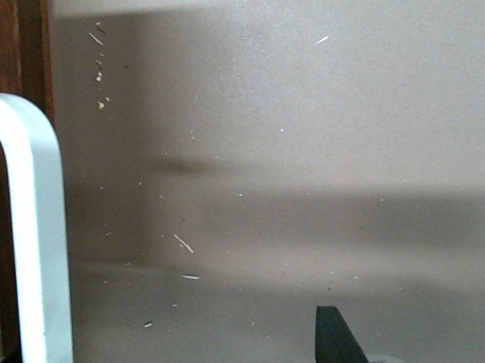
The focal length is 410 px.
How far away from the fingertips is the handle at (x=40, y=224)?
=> 0.080 m.
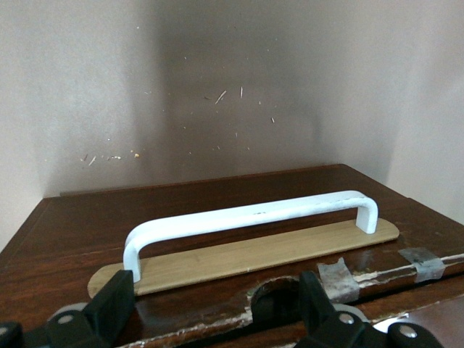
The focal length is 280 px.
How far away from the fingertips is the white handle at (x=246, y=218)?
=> 0.042 m.
